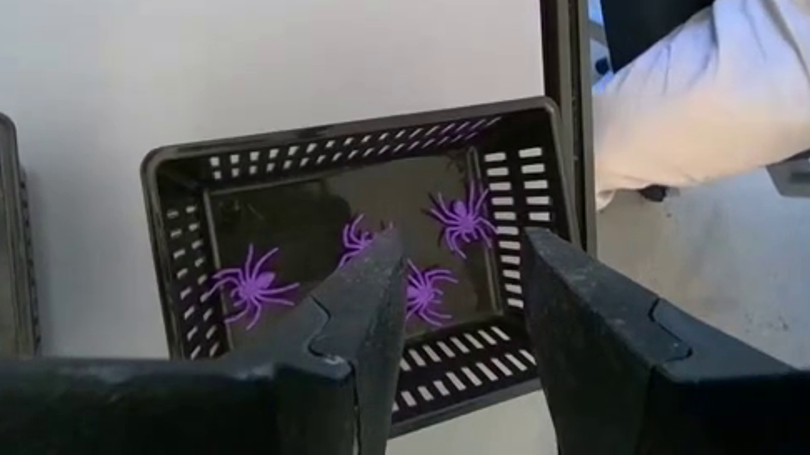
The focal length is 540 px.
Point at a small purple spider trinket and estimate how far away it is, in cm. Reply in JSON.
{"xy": [422, 294], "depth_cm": 25.4}
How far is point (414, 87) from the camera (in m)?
0.26
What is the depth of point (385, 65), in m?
0.26
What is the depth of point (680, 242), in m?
1.37
